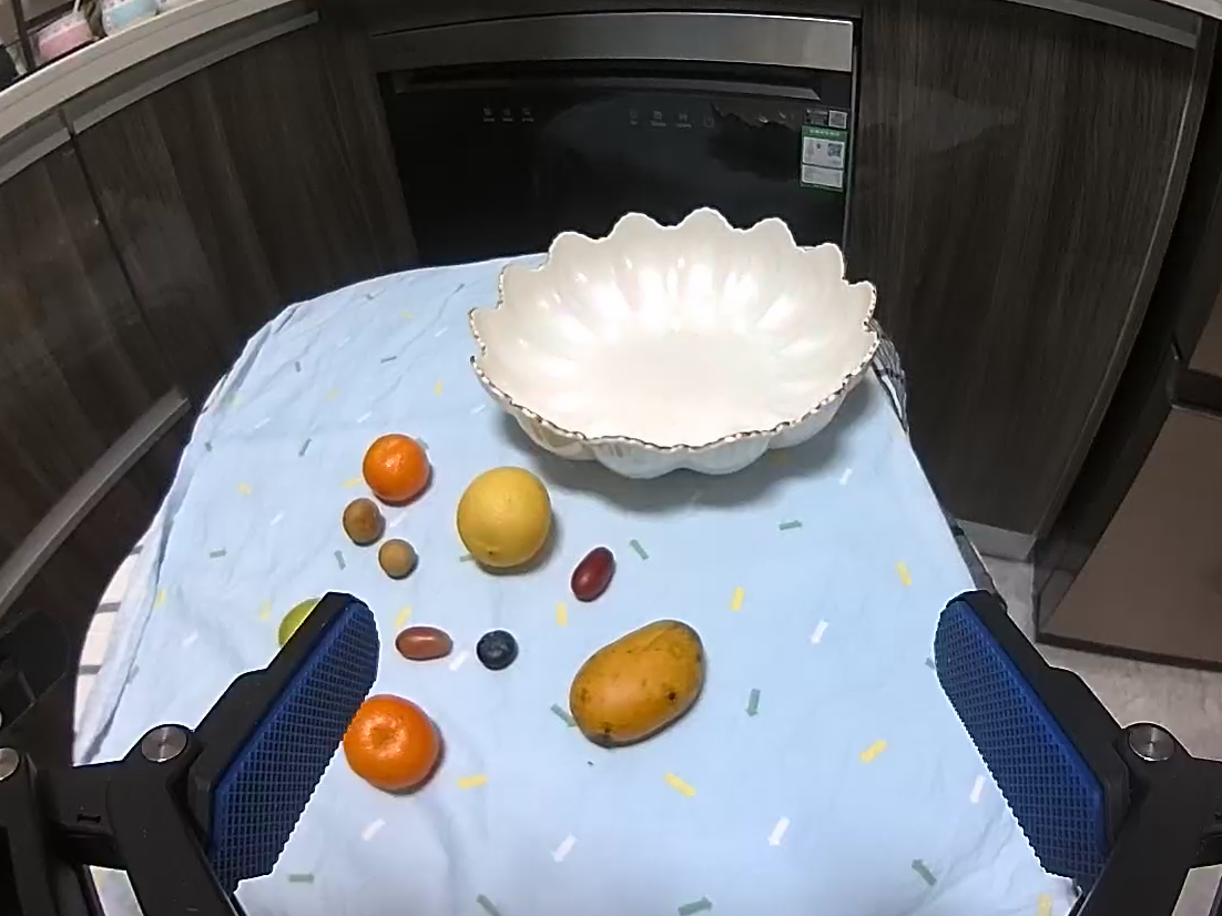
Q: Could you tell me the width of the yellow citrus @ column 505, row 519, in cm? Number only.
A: 5.5
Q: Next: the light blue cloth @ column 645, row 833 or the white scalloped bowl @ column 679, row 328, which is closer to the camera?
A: light blue cloth
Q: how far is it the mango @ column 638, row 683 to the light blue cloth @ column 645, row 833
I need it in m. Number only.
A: 0.072
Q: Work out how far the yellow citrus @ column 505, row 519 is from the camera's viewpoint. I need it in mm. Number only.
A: 362
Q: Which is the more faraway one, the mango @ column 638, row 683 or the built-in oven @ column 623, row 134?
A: built-in oven
